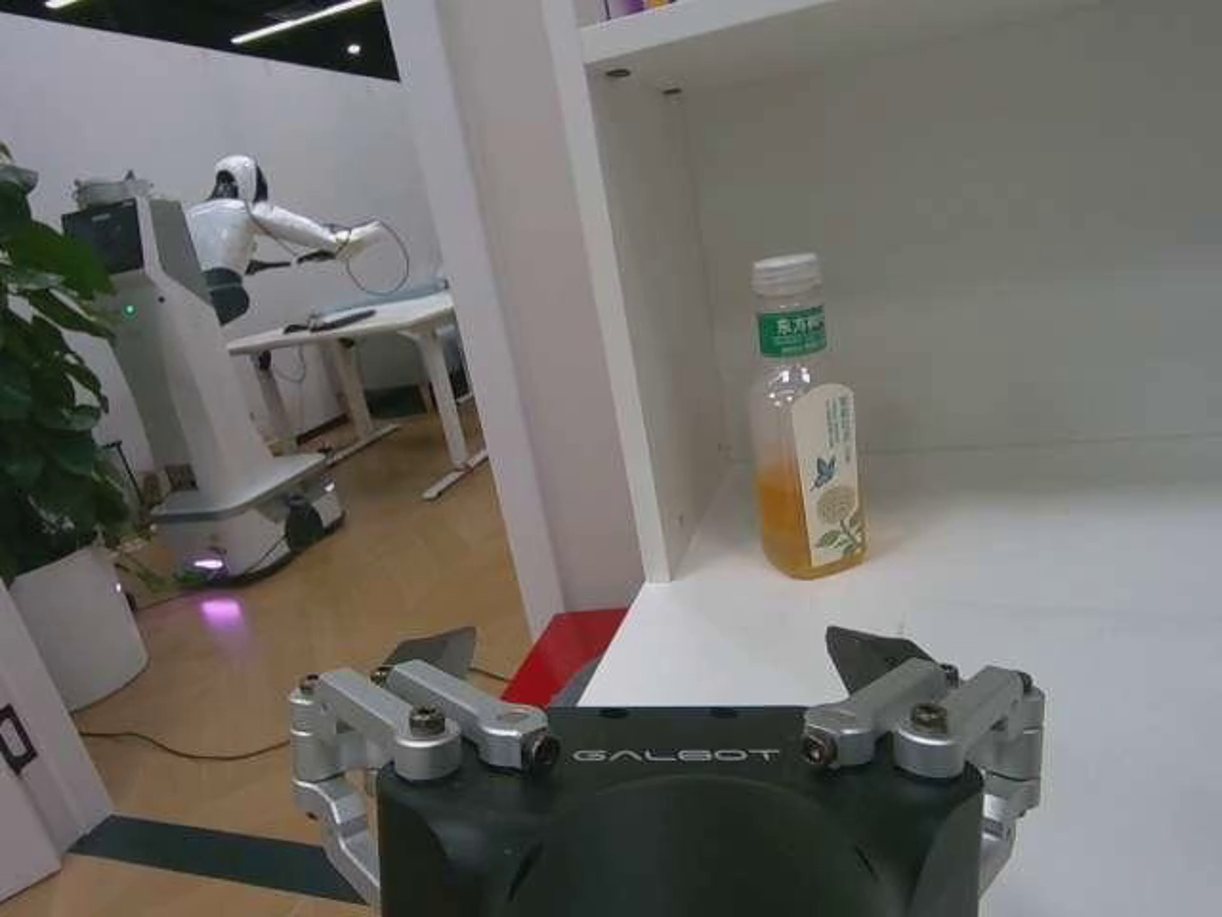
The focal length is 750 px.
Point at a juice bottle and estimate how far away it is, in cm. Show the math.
Position in the image: (804, 419)
Edges: (788, 257), (816, 577)
Span in the image = √((816 - 788)² + (577 - 257)²) = 321 px
Physical span ≈ 20.2 cm
Depth = focal length × physical span / span in the image = 750 × 20.2 / 321 = 47.2 cm
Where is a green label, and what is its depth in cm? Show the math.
Position in the image: (787, 333)
Edges: (758, 337), (825, 328)
Span in the image = √((825 - 758)² + (337 - 328)²) = 68 px
Physical span ≈ 4.0 cm
Depth = focal length × physical span / span in the image = 750 × 4.0 / 68 = 44.1 cm
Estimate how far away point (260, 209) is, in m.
2.69
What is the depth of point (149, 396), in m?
2.46
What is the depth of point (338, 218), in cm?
453.9
